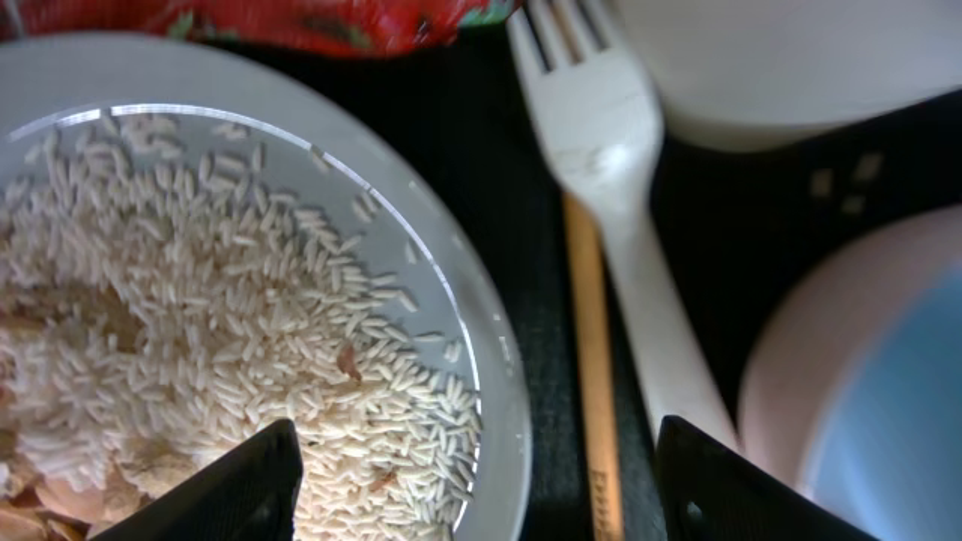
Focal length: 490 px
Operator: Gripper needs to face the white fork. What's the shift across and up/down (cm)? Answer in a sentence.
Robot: Correction is 2.4 centimeters to the right and 6.0 centimeters up.
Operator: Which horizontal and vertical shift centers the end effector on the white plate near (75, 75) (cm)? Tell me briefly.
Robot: 9.4 centimeters to the left and 6.4 centimeters up.
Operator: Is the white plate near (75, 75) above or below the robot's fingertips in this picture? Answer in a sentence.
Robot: The white plate near (75, 75) appears above the robot's fingertips in the picture.
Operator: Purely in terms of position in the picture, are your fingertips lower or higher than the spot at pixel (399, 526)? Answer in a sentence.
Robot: The fingertips are higher in the picture.
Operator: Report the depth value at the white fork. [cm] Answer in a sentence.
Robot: I'd say 10.7 centimeters.
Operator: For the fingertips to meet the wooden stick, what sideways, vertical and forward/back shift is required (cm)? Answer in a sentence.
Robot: Head 2.7 centimeters to the right, 2.0 centimeters up and 4.1 centimeters forward.
